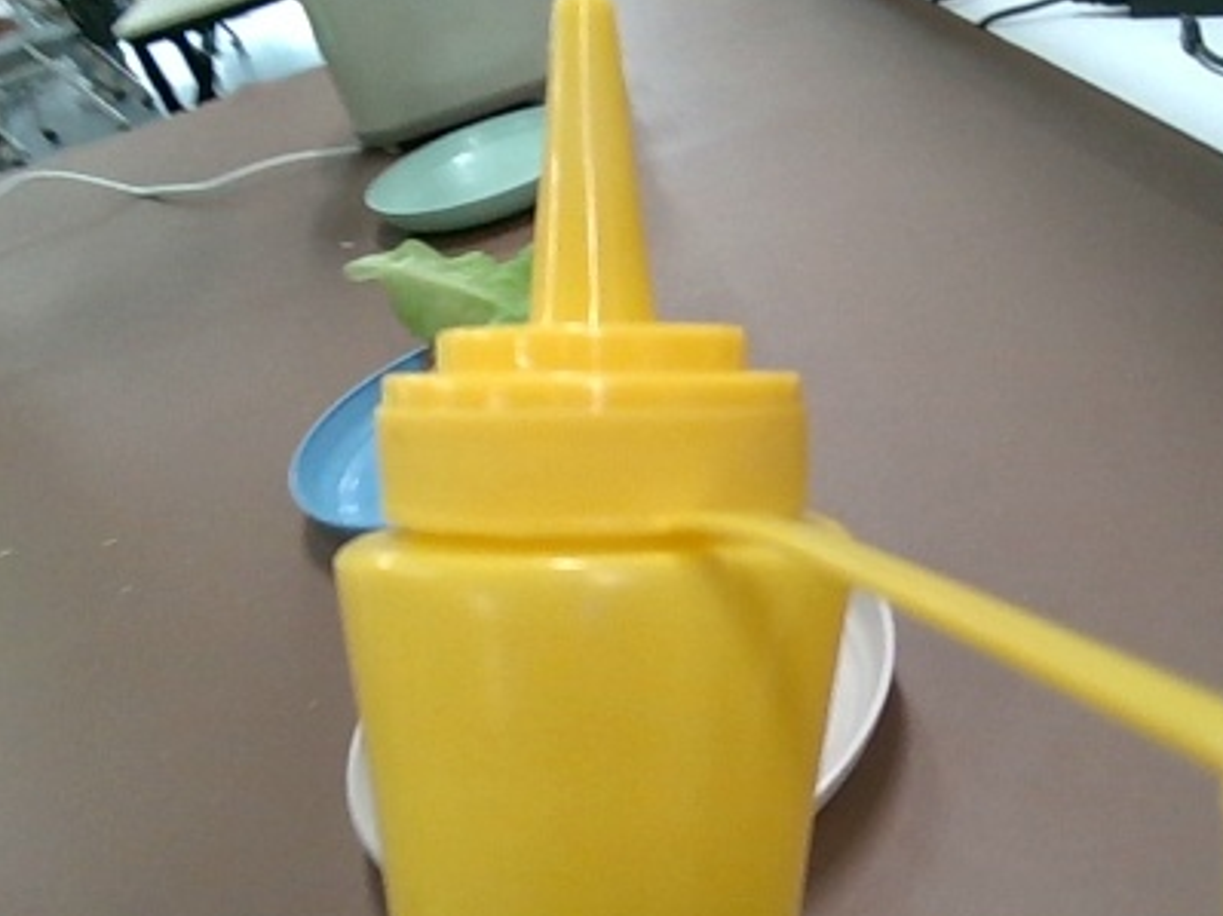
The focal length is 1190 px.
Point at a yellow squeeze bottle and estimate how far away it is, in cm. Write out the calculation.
Location: (590, 681)
Edge pixels: (364, 707), (835, 645)
Apparent span = sqrt((835 - 364)**2 + (707 - 645)**2) = 475 px
Actual span ~ 3.9 cm
Distance from the camera = focal length * actual span / apparent span = 1190 * 3.9 / 475 = 9.8 cm
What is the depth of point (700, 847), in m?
0.098
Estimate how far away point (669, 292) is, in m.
0.716
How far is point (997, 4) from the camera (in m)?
0.997
